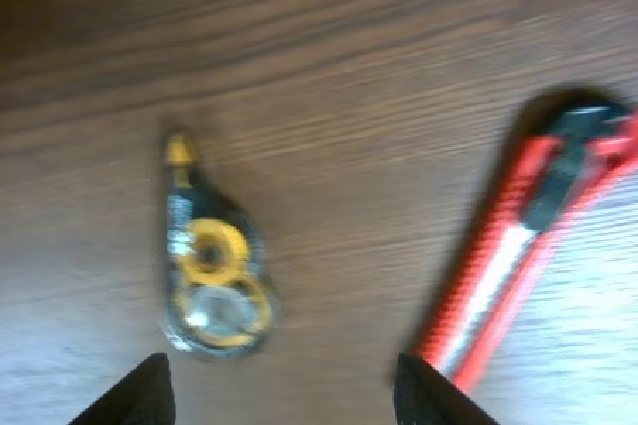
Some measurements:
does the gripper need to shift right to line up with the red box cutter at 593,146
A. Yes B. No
A
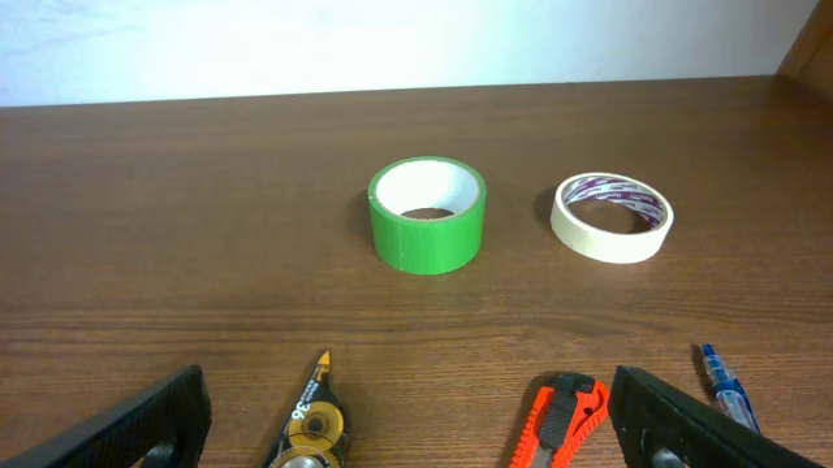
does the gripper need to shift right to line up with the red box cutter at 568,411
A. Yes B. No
A
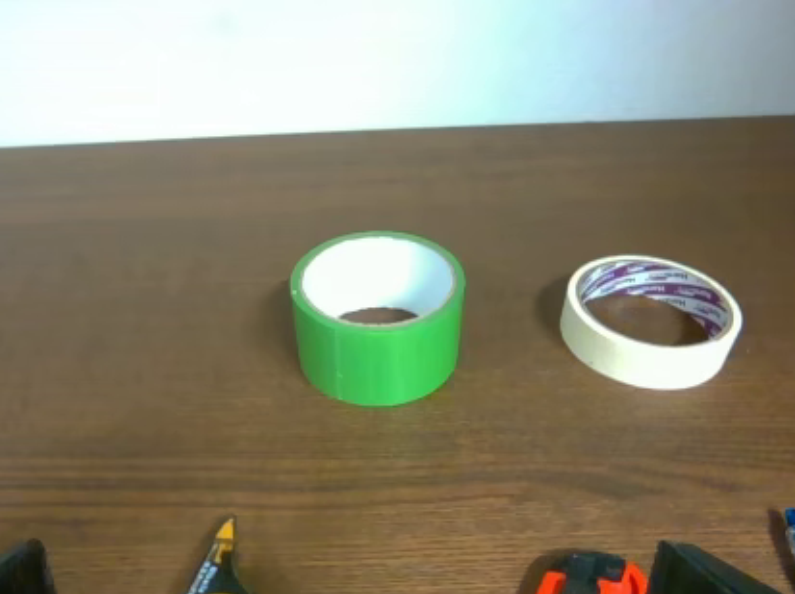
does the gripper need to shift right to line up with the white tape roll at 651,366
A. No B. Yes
B
